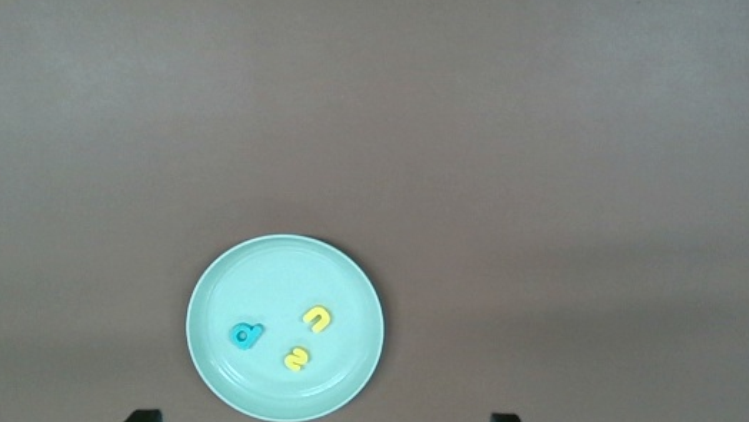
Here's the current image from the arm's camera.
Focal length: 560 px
- Give me the range from the camera to the blue plate.
- about 57.5cm
- the blue plate, width
- about 19.7cm
